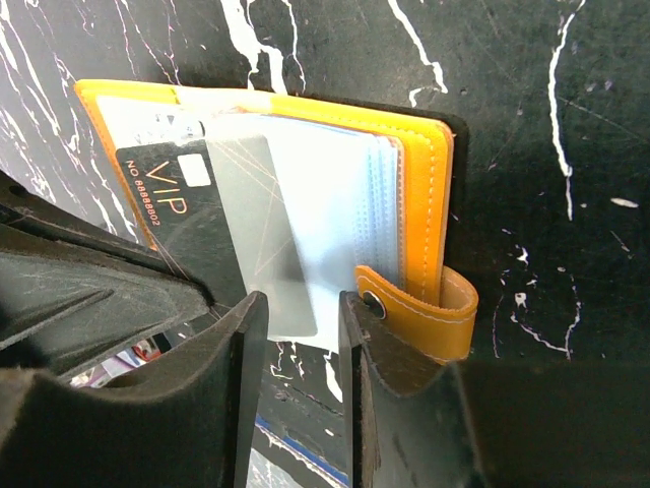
Operator: What is the depth value of point [127, 173]?
(1) 54 mm (2) 157 mm (3) 92 mm
Robot: (2) 157 mm
Operator: If you measured straight from point [181, 447] to point [637, 102] with a ruler, what would you get?
(1) 61 mm (2) 94 mm (3) 25 mm (4) 39 mm
Robot: (2) 94 mm
Operator: Would you say point [555, 255] lies more than 170 mm from where the camera is?
(1) No (2) Yes
Robot: (1) No
Operator: Figure out whether point [631, 51] or point [338, 463] is nearer the camera.
(1) point [631, 51] (2) point [338, 463]
Robot: (1) point [631, 51]
Operator: How far is point [631, 51] to point [127, 173]?
(1) 148 mm (2) 262 mm
Robot: (1) 148 mm
